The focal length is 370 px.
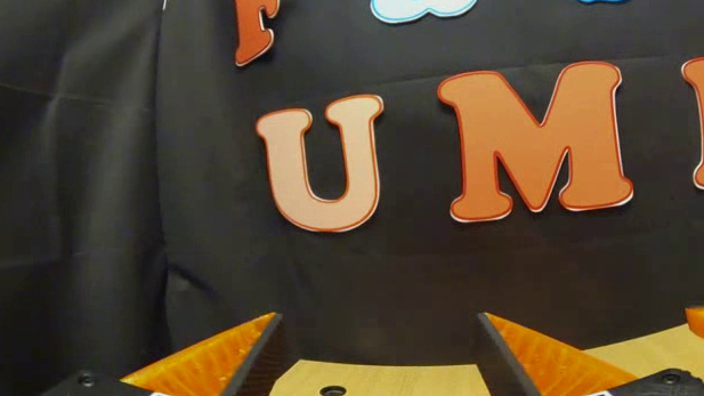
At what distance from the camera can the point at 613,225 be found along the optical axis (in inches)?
23.56

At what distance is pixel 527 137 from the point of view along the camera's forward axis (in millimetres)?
631

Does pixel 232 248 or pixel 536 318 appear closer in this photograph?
pixel 536 318

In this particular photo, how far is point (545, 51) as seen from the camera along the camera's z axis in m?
0.598

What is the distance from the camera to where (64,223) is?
2.058 ft

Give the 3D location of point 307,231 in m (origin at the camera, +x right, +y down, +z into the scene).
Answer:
(-0.100, 0.085, 0.813)

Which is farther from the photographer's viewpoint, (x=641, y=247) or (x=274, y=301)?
(x=274, y=301)

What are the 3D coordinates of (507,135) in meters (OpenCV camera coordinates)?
(0.297, -0.133, 0.645)

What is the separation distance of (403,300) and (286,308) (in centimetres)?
28.7

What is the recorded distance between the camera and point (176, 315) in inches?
33.21

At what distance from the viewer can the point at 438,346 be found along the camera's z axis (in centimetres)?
74.4

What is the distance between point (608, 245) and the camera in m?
0.606

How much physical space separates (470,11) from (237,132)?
2.072ft

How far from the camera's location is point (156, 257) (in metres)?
0.842

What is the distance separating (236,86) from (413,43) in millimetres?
459

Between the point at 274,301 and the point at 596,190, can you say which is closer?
the point at 596,190

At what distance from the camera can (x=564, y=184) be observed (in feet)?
2.032

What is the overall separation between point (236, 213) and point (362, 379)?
533mm

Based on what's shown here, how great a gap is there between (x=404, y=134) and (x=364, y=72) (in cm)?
18.0

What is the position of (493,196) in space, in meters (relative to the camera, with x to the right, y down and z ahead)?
(0.272, 0.001, 0.668)

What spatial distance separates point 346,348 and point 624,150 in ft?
2.588
